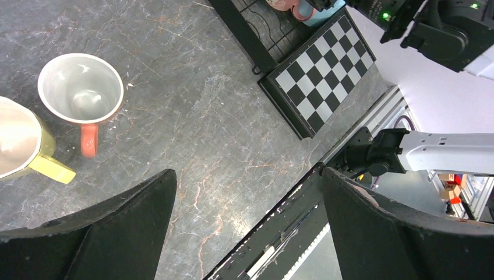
Input: Which way should I jog the tool to line it up with the yellow cup seen at (18, 143), left or right? Reply in plain English.
Output: With the gripper as reference, the yellow cup seen at (18, 143) sits to the left.
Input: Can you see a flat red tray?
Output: nope
